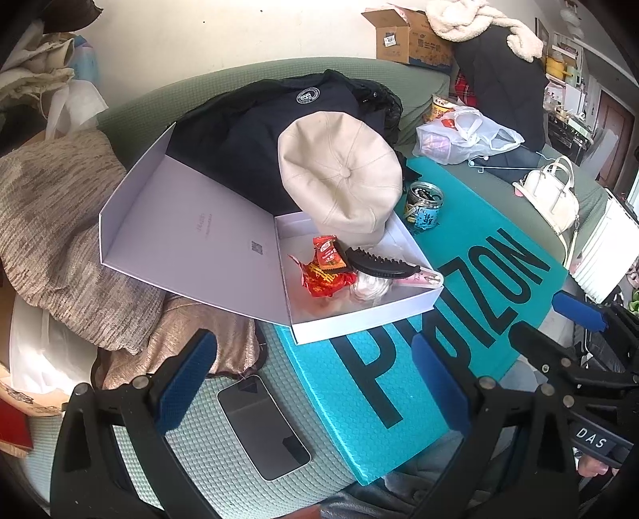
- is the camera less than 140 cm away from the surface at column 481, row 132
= Yes
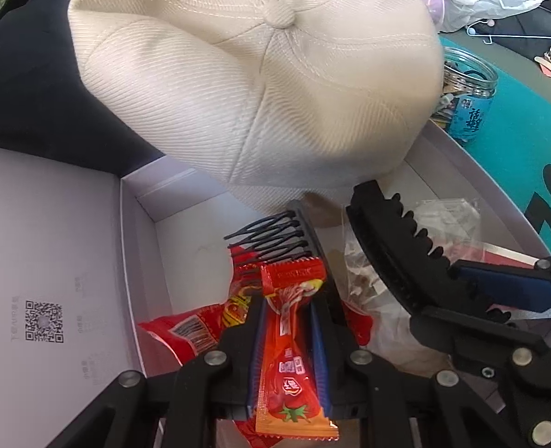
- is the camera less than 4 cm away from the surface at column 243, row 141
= No
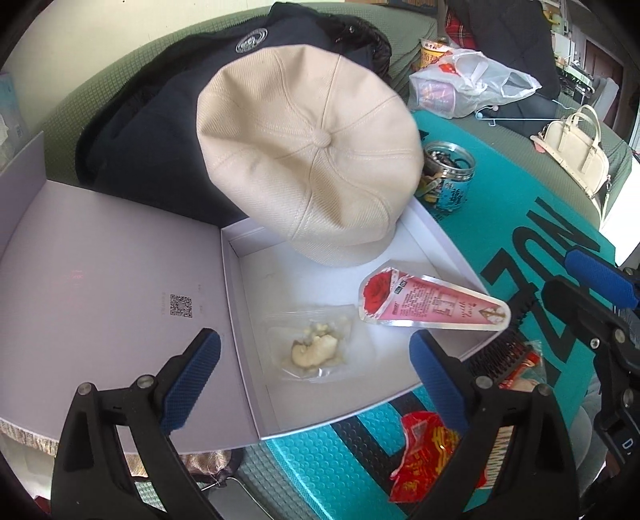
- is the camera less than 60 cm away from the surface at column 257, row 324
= Yes
